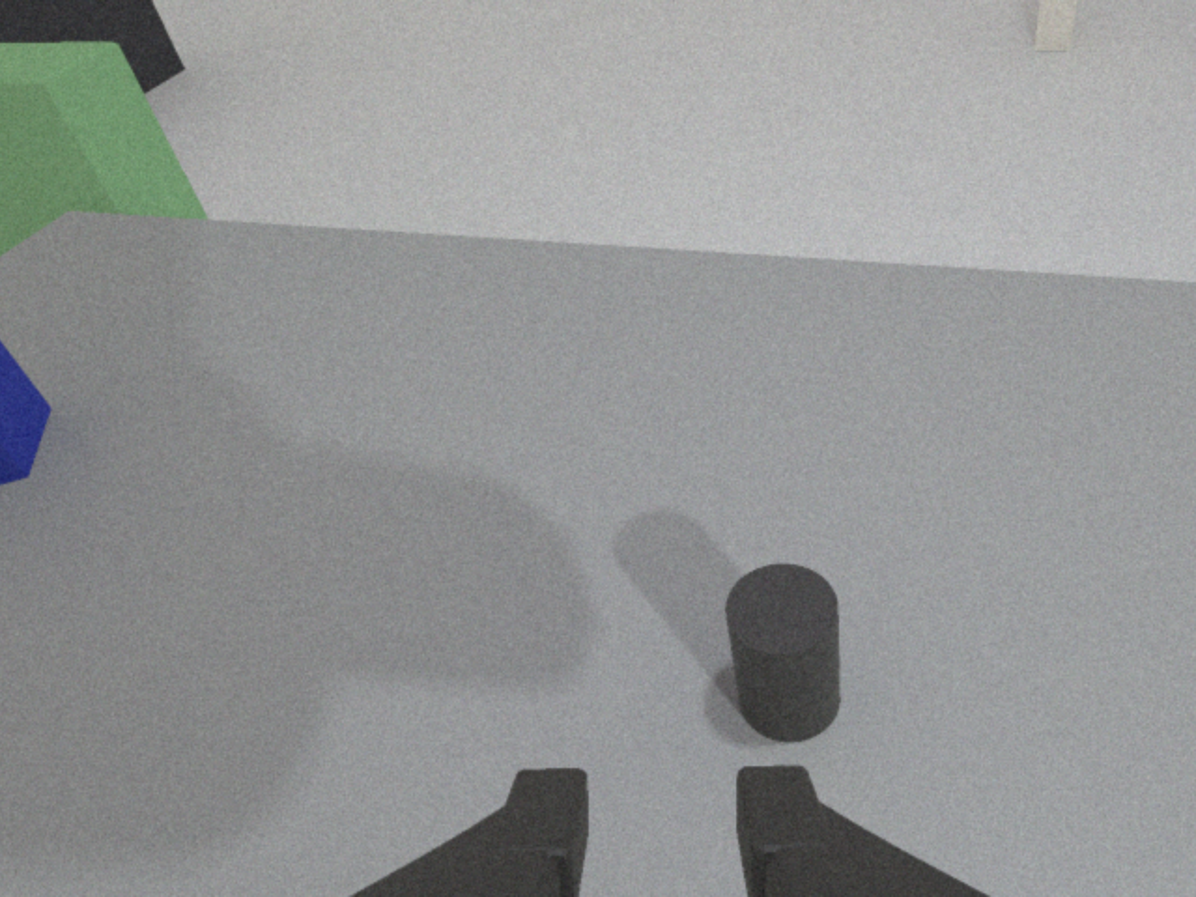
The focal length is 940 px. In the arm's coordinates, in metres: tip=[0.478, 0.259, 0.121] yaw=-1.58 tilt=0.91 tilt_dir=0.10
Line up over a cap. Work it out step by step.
Cap: pixel (785, 651)
Where the gripper would land if lowered vertically: below the picture
Gap right in the picture ≈ 0.016 m
Gap up in the picture ≈ 0.039 m
Picture right, in the arm's axes = (cos(yaw), sin(yaw)) = (cos(-1.58), sin(-1.58)) = (-0.009, -1.000)
Picture up, in the arm's axes = (-sin(yaw), cos(yaw)) = (1.000, -0.009)
Move = gap right × picture right + gap up × picture up = 0.016 × (-0.009, -1.000) + 0.039 × (1.000, -0.009) = (0.039, -0.016) m
Goal = tip + move = (0.478, 0.259) + (0.039, -0.016) = (0.517, 0.243) m
Distance to move = √(0.039² + (-0.016)²) = 0.042 m
Lined up to begin with (within 0.02 m)? 0.042 ≥ 0.02, so no
